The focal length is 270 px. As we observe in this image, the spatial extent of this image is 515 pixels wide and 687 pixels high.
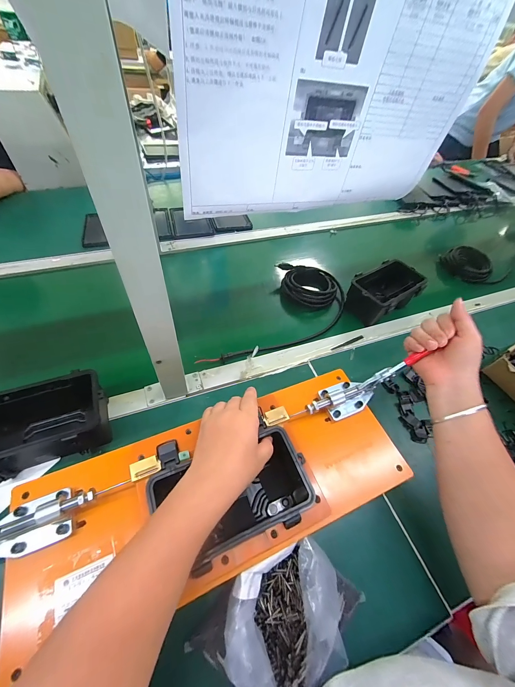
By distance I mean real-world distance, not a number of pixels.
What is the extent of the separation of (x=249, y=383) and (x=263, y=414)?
0.514 ft

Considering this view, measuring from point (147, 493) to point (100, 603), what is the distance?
4.00 inches

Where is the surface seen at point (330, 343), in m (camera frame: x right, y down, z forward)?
(0.157, 0.000, 0.583)

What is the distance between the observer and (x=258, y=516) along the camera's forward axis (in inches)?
14.18

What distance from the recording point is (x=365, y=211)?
1.122 metres

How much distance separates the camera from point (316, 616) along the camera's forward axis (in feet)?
0.957

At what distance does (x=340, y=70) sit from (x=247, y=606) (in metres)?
0.524

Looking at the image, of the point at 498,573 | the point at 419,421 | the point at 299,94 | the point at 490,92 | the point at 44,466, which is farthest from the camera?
the point at 490,92

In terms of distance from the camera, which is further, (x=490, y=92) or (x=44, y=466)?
(x=490, y=92)

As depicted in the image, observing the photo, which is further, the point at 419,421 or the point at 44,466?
the point at 419,421

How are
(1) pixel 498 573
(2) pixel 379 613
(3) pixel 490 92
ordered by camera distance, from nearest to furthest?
1. (1) pixel 498 573
2. (2) pixel 379 613
3. (3) pixel 490 92

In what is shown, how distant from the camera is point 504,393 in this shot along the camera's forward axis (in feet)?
1.802

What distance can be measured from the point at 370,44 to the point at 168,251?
613mm

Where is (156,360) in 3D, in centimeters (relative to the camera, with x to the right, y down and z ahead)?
(-14.4, 2.5, 38.6)

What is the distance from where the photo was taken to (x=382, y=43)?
0.226 m

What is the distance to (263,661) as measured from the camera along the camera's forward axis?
10.79 inches

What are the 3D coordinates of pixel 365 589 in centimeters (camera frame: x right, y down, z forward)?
(14.0, 31.9, 35.2)

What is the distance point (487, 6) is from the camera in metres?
0.226

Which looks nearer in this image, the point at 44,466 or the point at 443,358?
the point at 443,358

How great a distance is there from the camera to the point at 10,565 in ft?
0.902

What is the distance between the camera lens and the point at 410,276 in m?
0.652

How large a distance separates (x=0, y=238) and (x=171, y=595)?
96.3 cm

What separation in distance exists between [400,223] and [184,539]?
128.1 cm
